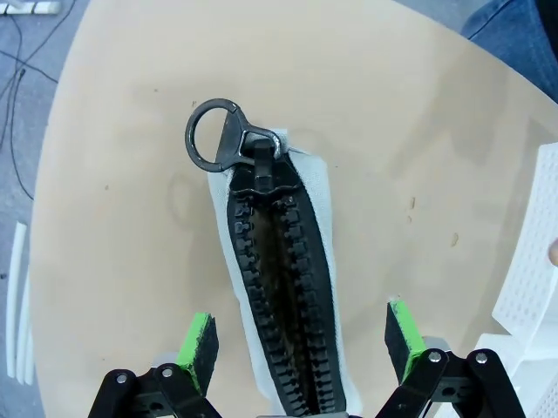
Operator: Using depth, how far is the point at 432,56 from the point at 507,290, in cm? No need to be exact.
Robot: About 24 centimeters.
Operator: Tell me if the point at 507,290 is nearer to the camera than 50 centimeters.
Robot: Yes.
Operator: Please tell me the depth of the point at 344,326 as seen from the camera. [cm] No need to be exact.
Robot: 26 centimeters or so.
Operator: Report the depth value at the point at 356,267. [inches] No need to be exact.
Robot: About 10 inches.
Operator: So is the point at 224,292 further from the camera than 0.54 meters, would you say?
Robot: No.
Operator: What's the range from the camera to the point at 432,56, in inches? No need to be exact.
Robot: Maybe 9 inches.
